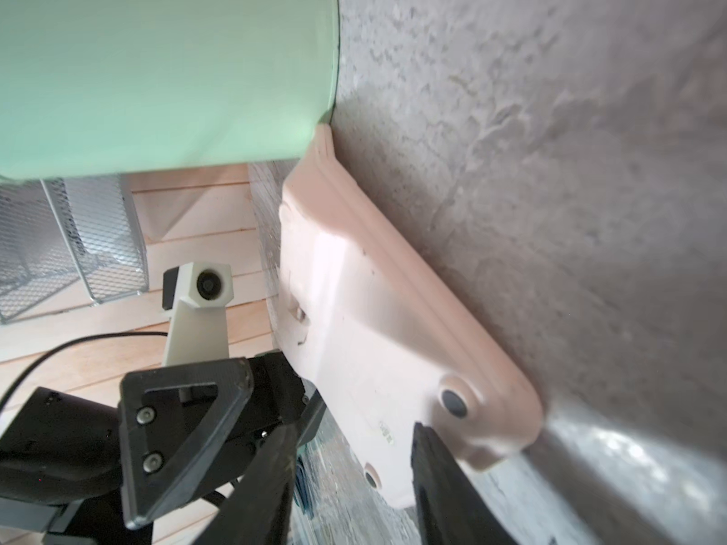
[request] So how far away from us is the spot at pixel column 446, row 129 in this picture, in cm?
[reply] 8.4 centimetres.
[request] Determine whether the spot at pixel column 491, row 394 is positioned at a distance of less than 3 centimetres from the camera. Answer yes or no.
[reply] No.
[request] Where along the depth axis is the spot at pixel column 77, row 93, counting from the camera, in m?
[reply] 0.098 metres.
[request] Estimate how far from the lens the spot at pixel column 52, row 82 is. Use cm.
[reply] 9.3 centimetres.
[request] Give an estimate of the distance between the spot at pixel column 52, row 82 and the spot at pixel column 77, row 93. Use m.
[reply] 0.006 metres.
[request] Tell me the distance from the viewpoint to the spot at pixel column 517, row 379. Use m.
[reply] 0.077 metres.
